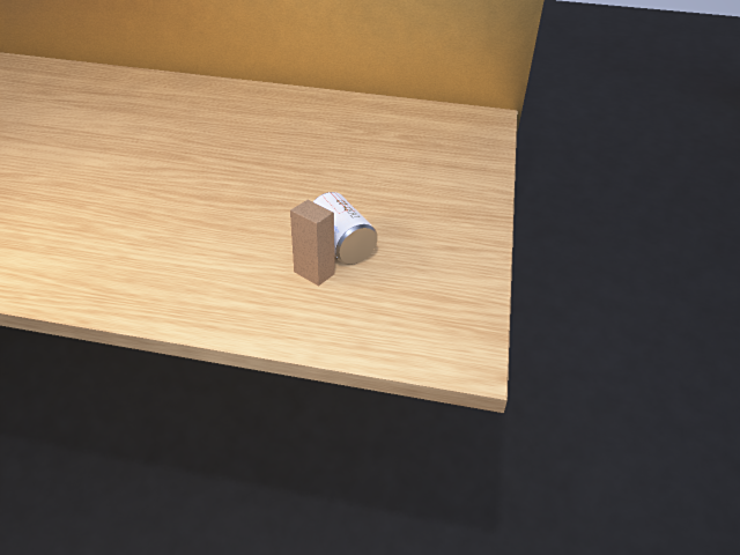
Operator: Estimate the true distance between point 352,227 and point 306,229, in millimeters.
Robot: 80
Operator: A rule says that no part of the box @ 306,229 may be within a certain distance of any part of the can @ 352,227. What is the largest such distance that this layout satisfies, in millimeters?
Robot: 9
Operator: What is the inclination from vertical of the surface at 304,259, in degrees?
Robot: 0
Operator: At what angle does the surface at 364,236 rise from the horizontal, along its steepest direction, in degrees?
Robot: 90
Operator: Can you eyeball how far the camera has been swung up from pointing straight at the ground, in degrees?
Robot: 50
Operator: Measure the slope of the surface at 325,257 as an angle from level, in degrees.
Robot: 90
